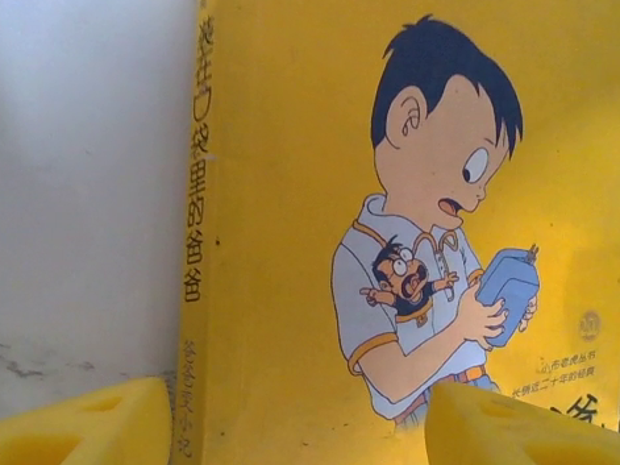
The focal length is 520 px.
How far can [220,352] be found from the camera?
10.5 centimetres

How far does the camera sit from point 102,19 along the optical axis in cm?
10.4

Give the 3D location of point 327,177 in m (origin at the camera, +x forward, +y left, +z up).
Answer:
(0.117, -0.004, 0.012)

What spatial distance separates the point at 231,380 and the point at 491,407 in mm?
52

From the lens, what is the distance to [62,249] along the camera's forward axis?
0.10 meters

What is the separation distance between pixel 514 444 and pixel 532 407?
1.3 centimetres

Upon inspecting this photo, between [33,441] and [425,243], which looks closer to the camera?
[33,441]

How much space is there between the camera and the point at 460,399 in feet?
0.27

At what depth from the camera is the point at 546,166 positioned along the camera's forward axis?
0.15 m

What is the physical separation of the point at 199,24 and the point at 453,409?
0.09 meters

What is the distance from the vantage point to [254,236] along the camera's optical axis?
108mm

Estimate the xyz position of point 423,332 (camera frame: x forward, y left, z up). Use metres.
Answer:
(0.133, -0.029, -0.026)

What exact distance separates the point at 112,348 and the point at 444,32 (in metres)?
0.11

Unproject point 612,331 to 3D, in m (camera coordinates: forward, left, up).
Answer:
(0.171, -0.100, -0.033)

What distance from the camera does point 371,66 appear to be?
122mm

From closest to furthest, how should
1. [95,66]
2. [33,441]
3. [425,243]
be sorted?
[33,441] → [95,66] → [425,243]

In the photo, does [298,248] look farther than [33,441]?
Yes

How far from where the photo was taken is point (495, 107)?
0.469 feet

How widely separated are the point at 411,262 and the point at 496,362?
44 millimetres

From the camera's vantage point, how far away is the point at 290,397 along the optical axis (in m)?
0.11

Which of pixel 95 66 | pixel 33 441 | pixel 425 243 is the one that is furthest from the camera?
pixel 425 243

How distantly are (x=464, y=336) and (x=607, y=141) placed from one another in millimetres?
82
